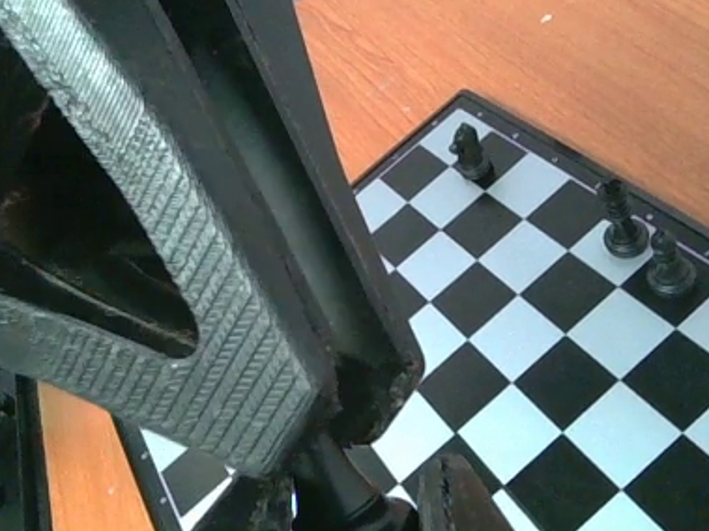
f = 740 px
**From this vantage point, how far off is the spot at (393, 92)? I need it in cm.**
About 49.9 centimeters.

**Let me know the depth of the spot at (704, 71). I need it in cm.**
Close to 38.9 centimeters.

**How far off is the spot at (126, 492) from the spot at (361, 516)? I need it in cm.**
Approximately 35.1 centimeters.

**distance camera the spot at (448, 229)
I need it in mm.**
Approximately 385 millimeters.

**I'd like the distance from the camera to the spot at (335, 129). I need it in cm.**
Looks like 50.2 centimeters.

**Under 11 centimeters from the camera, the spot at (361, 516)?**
Yes

